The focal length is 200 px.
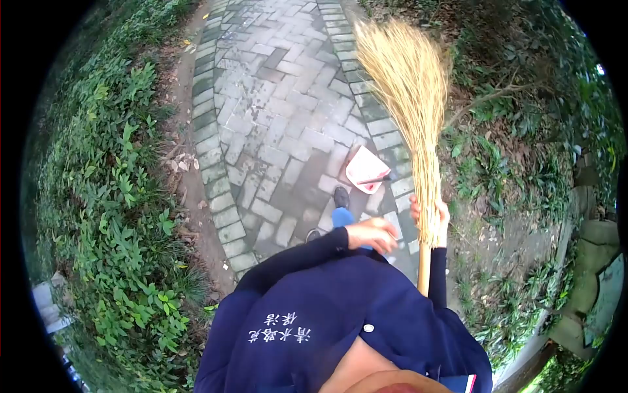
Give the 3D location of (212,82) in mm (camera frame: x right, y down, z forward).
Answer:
(-1117, -1179, 1434)

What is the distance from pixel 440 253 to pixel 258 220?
1225 millimetres

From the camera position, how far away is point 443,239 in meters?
0.450

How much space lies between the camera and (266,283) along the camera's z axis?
0.367 metres

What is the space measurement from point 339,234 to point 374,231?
87 mm

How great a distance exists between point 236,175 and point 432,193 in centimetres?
136.6

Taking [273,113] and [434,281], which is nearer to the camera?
[434,281]

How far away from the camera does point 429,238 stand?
419 mm

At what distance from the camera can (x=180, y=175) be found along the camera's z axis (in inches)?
56.23

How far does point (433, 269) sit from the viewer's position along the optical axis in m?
0.416

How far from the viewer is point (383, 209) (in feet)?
4.700

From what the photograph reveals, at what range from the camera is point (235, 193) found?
1.415 meters

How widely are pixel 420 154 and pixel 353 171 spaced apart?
0.836 metres

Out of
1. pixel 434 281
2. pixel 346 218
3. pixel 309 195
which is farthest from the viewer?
pixel 309 195

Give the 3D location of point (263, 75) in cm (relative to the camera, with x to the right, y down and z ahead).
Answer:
(-56.6, -112.7, 142.5)

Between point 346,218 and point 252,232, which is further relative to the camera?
point 252,232

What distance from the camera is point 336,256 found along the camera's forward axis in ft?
1.468

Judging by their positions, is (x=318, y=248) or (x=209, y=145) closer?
(x=318, y=248)

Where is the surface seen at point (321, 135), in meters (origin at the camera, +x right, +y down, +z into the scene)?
(-0.050, -0.500, 1.383)

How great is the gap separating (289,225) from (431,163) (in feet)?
3.623

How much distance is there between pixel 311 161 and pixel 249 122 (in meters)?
0.613

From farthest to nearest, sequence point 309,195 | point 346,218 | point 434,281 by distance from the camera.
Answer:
point 309,195
point 346,218
point 434,281

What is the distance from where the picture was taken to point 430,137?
20.17 inches
